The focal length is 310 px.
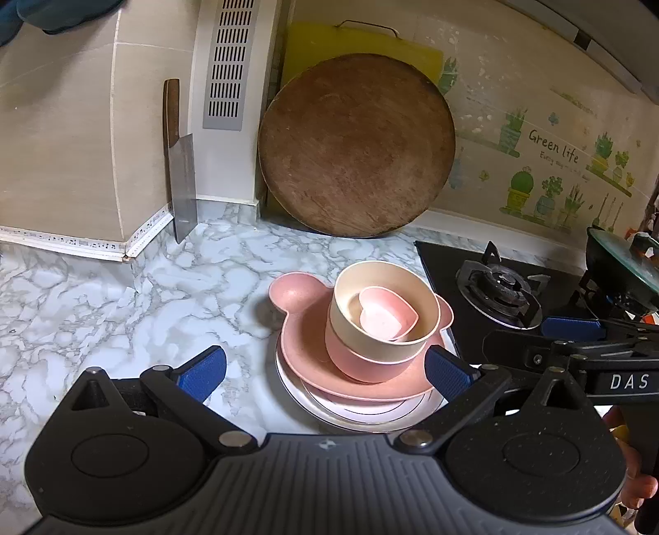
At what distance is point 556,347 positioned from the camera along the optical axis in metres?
0.12

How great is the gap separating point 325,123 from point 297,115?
5.1 cm

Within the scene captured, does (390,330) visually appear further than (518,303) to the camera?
No

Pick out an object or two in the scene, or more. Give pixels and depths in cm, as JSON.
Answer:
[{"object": "marble table", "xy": [124, 305], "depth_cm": 38.3}, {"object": "yellow board", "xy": [317, 45], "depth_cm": 50.3}, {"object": "round wooden board", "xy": [356, 146], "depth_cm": 53.5}]

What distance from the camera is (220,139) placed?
52.9cm

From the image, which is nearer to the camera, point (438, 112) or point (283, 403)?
point (283, 403)

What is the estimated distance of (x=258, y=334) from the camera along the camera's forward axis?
1.286 ft

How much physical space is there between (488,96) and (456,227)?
356 mm

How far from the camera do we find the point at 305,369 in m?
0.32

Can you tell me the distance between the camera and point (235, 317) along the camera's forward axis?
410 mm

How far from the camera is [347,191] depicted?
0.59 meters

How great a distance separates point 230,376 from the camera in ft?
1.08

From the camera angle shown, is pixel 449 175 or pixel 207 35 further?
pixel 449 175

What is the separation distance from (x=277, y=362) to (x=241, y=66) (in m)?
0.50

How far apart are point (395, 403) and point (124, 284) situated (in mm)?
419

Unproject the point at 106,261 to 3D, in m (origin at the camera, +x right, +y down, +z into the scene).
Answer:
(-0.333, -0.019, 0.382)

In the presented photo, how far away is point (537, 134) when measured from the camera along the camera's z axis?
604 millimetres

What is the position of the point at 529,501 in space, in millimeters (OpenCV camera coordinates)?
(36, 41, 34)
